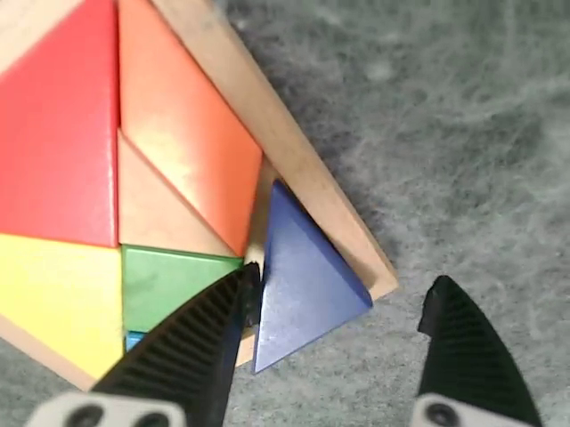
> In this picture, how far from the camera is the surface at (226, 286), in centimeters? Answer in a sentence.
The photo places the surface at (226, 286) at a depth of 11.4 cm.
> How far off is the surface at (438, 125) from whoever took this picture, in centimeters? Answer in a sentence.
From the viewpoint of this photo, the surface at (438, 125) is 11.3 cm away.
> Find the distance between the surface at (115, 310) and the camera. [centimeters] Answer in a sentence.
The camera's distance to the surface at (115, 310) comes out to 13.9 cm.
> Roughly how far is the surface at (226, 286) from the surface at (268, 275) in the actual scene, in centimeters? Answer in a sentence.
Measured point to point, the surface at (226, 286) and the surface at (268, 275) are 1.6 cm apart.
> Does the surface at (430, 313) lie beyond 5 cm of the camera? Return a boolean.
true
> distance the surface at (430, 313) and the surface at (129, 167)
[centimeters] Answer in a sentence.
Measured in 3D, the distance from the surface at (430, 313) to the surface at (129, 167) is 9.0 cm.
> Seen from the camera, which is farther off, the surface at (129, 167) or the surface at (45, 290)? Answer in a sentence.
Depth comparison of the surface at (129, 167) and the surface at (45, 290): the farther is the surface at (45, 290).
> If I'm looking through this camera, how far away is the surface at (268, 275), in centimeters? Answer in a sentence.
From the viewpoint of this photo, the surface at (268, 275) is 12.5 cm away.
